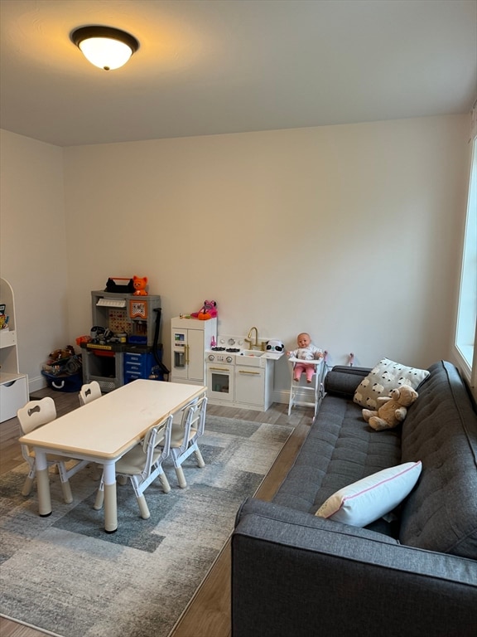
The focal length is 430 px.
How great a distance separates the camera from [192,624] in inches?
73.1

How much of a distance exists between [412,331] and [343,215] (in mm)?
1291

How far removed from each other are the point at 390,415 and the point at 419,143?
250cm

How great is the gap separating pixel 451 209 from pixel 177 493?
3291 millimetres

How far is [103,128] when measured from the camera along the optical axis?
4.32 metres

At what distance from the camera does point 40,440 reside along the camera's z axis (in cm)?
238

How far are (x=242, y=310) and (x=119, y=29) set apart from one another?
9.30ft

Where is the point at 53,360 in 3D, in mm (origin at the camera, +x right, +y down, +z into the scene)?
(-2189, 495, 5141)

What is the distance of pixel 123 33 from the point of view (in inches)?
96.4

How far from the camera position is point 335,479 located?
7.32 feet

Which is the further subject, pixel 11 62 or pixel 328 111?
pixel 328 111

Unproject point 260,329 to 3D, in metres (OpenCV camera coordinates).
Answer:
(0.24, 0.12, 4.67)

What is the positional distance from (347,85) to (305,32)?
0.87m

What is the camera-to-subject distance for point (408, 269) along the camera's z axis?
4.05 meters

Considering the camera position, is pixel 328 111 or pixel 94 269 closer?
pixel 328 111

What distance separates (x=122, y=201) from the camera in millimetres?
5031

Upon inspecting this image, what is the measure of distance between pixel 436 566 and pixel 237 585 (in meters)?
0.62

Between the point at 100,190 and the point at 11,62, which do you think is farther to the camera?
the point at 100,190

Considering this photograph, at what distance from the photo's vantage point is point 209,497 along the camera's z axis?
2.83 meters

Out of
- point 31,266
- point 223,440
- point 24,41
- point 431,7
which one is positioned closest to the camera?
point 431,7

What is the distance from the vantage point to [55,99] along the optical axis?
3504 mm

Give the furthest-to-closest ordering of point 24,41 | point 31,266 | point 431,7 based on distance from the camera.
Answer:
point 31,266
point 24,41
point 431,7

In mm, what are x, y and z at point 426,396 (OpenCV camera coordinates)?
(1176, 483, 2713)
